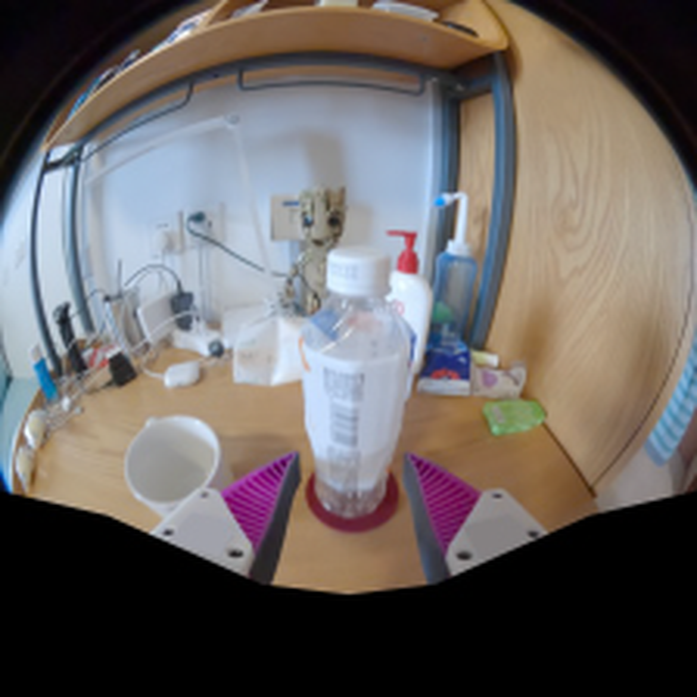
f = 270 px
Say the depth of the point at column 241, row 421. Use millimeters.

292 mm from the camera.

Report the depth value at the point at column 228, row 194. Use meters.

About 0.402 m.

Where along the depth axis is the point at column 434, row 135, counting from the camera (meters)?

It's about 0.395 m away.

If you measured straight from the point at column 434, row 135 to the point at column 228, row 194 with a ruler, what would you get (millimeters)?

Just about 414 mm.

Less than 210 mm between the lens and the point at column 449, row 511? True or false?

true

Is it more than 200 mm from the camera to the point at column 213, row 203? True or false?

true

